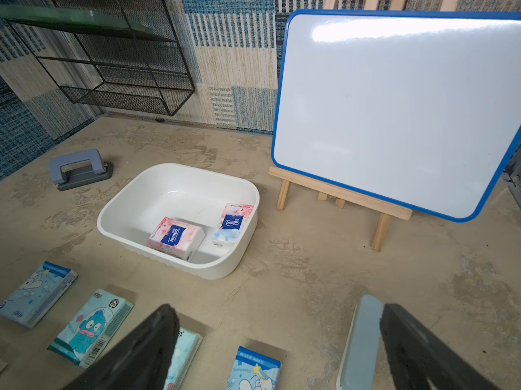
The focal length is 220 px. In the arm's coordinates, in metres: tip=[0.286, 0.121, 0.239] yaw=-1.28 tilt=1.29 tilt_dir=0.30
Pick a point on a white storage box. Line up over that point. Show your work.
White storage box: at (112, 208)
Going straight down, the gripper lands: below the picture
Error right in the picture ≈ -0.292 m
Error up in the picture ≈ 0.220 m
Picture right, in the arm's axes = (cos(yaw), sin(yaw)) = (cos(-1.28), sin(-1.28)) = (0.287, -0.958)
Picture up, in the arm's axes = (-sin(yaw), cos(yaw)) = (0.958, 0.287)
Move = error right × picture right + error up × picture up = -0.292 × (0.287, -0.958) + 0.220 × (0.958, 0.287) = (0.127, 0.343) m
Goal = tip + move = (0.286, 0.121) + (0.127, 0.343) = (0.413, 0.464) m
Distance to move = √(0.127² + 0.343²) = 0.366 m
Lined up to begin with (within 0.02 m)? 0.366 ≥ 0.02, so no
